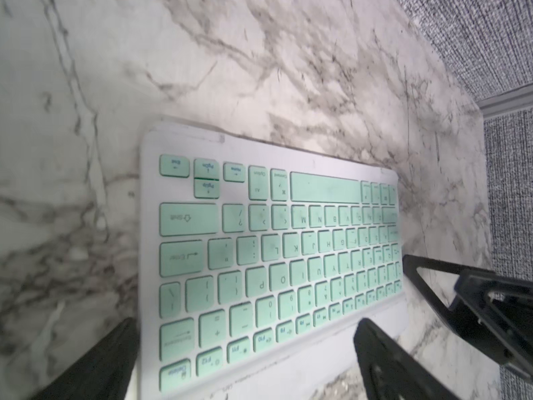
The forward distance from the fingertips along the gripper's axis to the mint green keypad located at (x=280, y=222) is 5.9 centimeters.
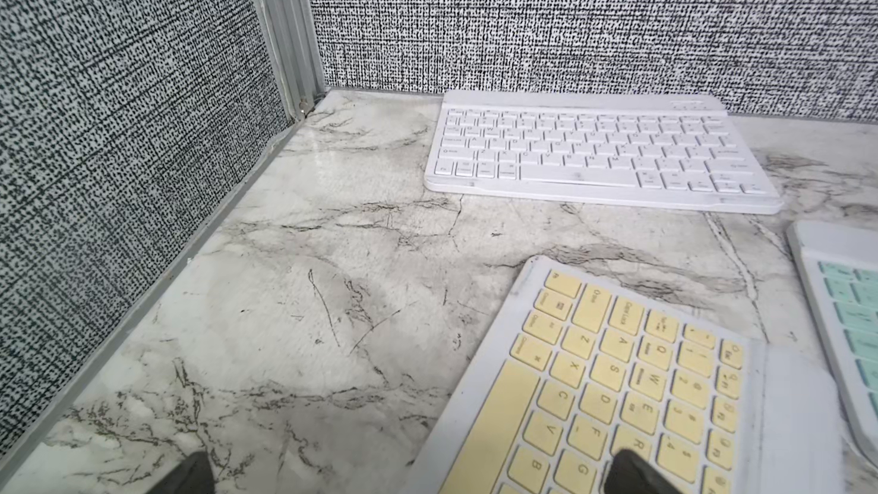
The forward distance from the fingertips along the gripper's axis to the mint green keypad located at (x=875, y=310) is 11.1 centimeters.
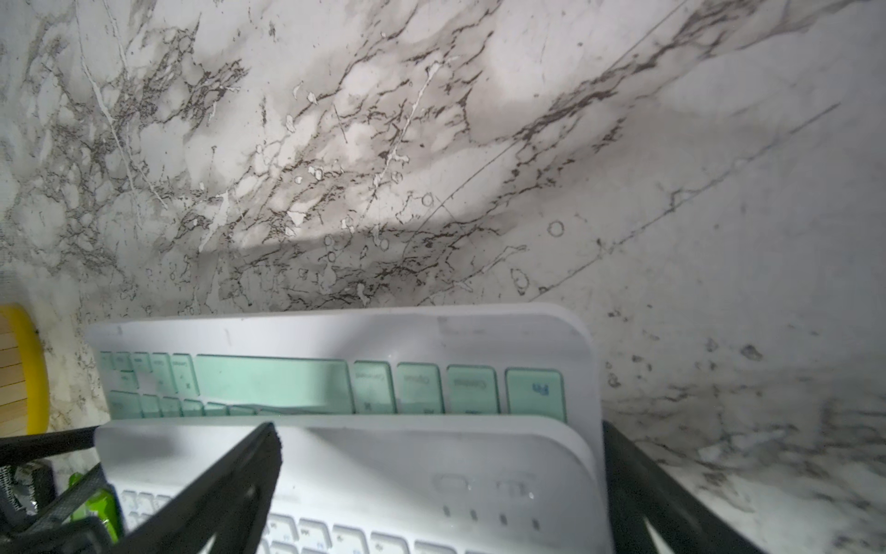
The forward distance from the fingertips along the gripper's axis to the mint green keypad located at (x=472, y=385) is 1.3 centimeters.
